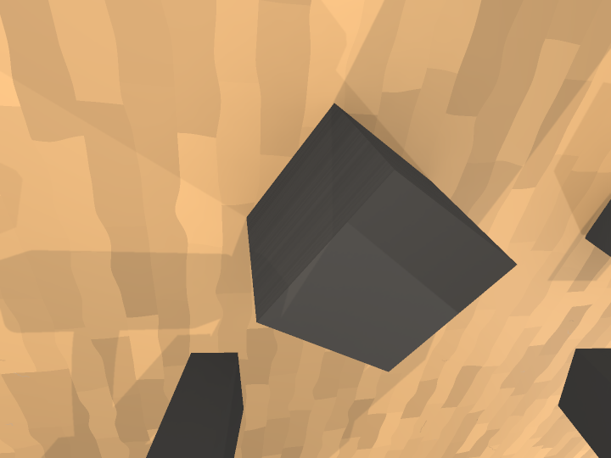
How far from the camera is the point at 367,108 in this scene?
0.11m

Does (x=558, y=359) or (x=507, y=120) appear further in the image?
(x=558, y=359)

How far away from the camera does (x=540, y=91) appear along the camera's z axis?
0.12 meters

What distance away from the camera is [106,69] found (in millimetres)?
92

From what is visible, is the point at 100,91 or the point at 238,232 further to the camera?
the point at 238,232

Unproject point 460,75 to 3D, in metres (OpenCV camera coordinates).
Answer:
(0.046, -0.046, 0.110)

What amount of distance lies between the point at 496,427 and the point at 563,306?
0.389ft

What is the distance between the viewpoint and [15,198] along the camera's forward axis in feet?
0.35

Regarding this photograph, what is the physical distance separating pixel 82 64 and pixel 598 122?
0.533ft

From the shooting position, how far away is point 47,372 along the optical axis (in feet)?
0.48

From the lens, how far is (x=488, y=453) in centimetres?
27.8

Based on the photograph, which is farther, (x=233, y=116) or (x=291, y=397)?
(x=291, y=397)

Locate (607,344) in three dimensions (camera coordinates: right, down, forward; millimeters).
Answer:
(180, 69, 218)

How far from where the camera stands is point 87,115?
97mm

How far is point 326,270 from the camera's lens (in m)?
0.08

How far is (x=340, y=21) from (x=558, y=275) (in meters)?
0.15

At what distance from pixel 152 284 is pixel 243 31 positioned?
0.09 metres
